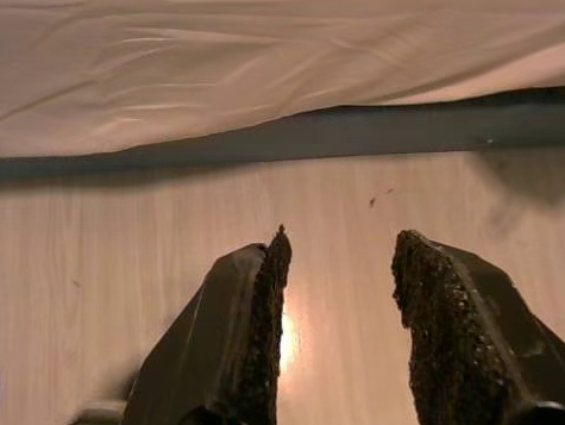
(1) How far from the camera would you say point (x=496, y=200) is?
A) 49 centimetres
B) 70 centimetres
Solution: B)
(2) Estimate, in the real 3D scene, the distance from point (x=75, y=291) to point (x=174, y=251).
A) 7 centimetres
B) 3 centimetres
C) 2 centimetres
D) 13 centimetres
Solution: D)
(3) Measure point (x=377, y=175) to point (x=46, y=275), straight line.
A) 90 centimetres
B) 46 centimetres
Solution: B)
